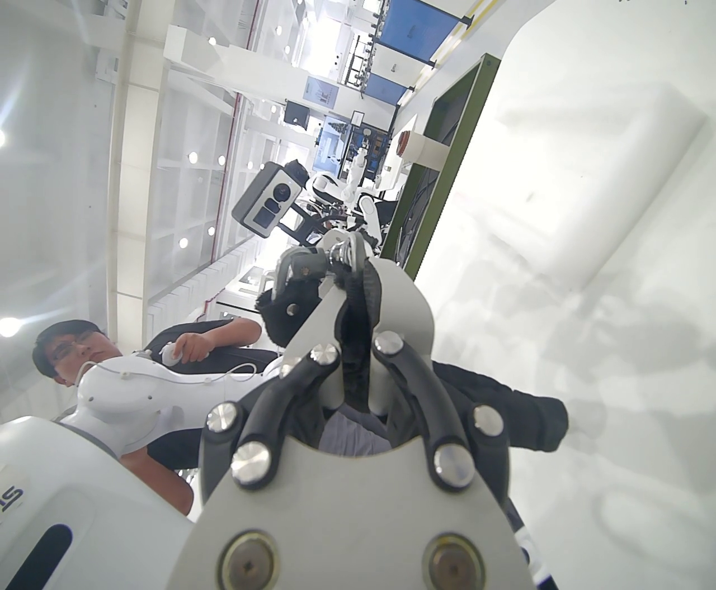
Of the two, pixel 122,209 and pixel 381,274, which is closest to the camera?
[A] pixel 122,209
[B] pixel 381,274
[B] pixel 381,274
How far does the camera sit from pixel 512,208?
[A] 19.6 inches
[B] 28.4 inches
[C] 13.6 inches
[C] 13.6 inches
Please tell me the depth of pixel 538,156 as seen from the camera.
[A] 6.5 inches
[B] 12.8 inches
[B] 12.8 inches
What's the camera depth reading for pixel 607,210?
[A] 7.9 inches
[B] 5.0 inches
[A] 7.9 inches
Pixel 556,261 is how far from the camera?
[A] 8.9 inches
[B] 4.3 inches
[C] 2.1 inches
[A] 8.9 inches
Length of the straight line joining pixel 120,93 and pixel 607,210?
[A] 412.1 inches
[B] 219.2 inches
[B] 219.2 inches
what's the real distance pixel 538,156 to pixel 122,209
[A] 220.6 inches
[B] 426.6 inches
[A] 220.6 inches
